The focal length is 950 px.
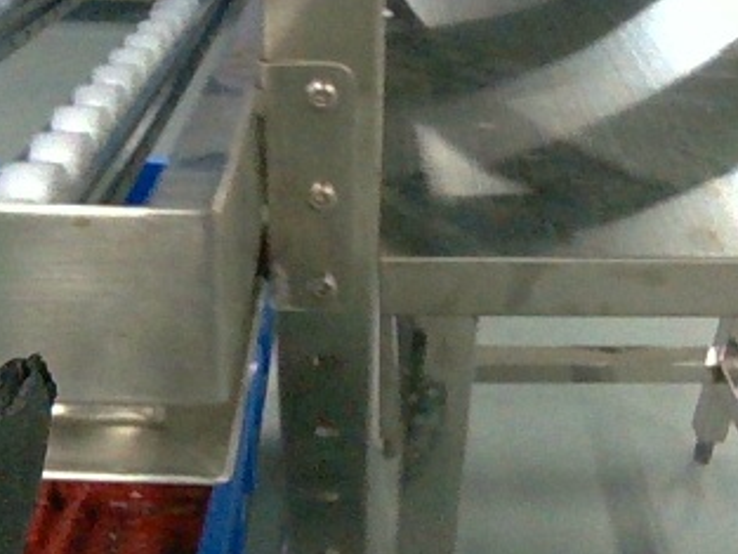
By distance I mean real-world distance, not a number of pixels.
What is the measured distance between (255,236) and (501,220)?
0.153 m

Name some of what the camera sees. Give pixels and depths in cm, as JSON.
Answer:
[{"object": "rack post", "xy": [321, 69], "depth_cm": 36.3}, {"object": "steel table", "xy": [703, 119], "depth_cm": 60.8}]

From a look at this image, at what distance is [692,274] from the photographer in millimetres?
480

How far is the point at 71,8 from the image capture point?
763mm

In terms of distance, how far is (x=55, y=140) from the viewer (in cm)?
42.6

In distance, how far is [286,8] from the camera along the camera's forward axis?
1.150 feet

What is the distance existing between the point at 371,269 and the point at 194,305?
0.485 feet

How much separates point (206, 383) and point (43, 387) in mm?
228

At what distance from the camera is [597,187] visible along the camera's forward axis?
1.740 ft

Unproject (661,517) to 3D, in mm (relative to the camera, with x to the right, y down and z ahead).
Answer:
(387, 318, 1308)

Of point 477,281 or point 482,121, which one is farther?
point 482,121

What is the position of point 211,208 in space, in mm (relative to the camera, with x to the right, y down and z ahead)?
(-50, -22, 297)

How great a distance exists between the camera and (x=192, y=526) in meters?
0.861

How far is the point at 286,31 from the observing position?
35.4cm

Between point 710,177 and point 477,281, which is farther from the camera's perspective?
point 710,177

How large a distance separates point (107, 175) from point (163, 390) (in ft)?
0.550

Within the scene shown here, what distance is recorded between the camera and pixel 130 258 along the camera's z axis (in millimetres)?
294

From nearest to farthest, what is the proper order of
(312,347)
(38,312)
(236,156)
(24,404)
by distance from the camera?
(24,404) → (38,312) → (236,156) → (312,347)
